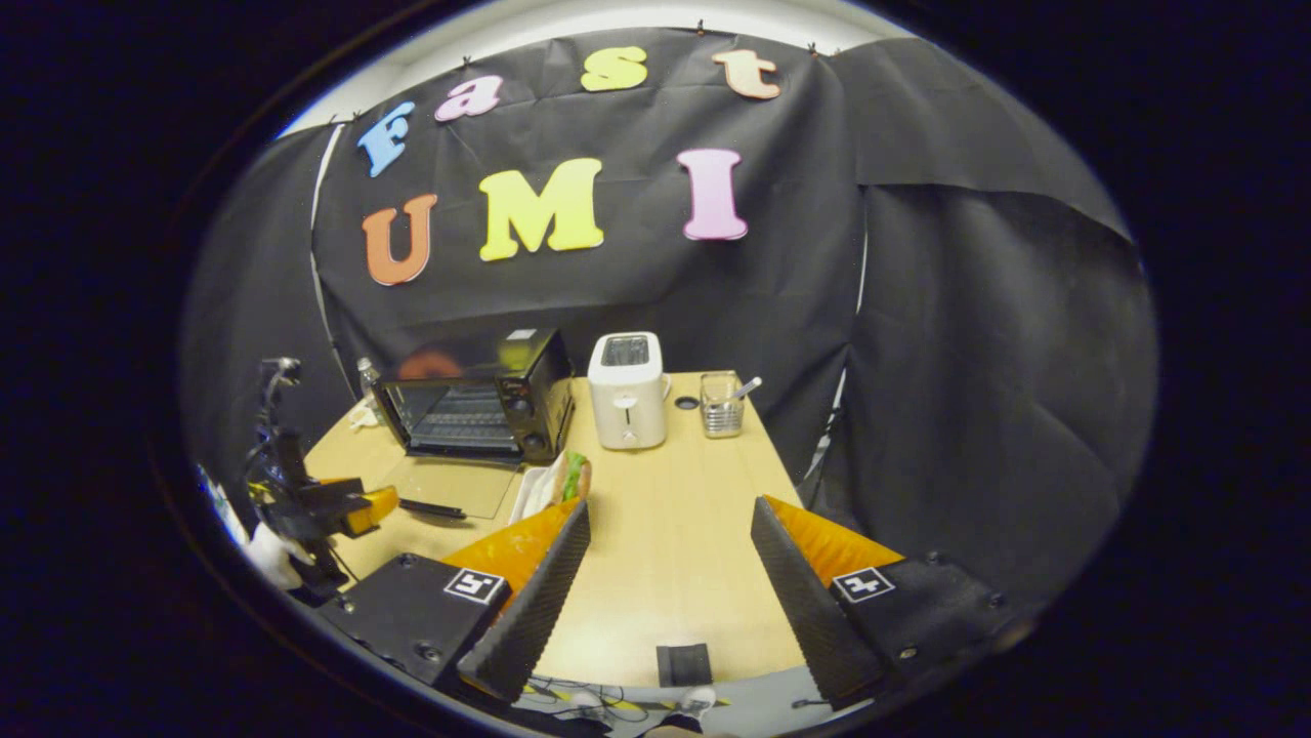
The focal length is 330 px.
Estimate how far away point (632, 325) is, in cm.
89.0
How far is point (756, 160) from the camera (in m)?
0.676
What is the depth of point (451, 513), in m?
0.379
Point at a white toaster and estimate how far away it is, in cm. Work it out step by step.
Location: (626, 370)
Edge pixels: (591, 397), (668, 384)
Size in pixels = sqrt((668 - 591)^2 + (397 - 384)^2) = 78 px
Actual size: about 13.3 cm
Depth = focal length * actual size / size in pixels = 330 * 13.3 / 78 = 56.3 cm
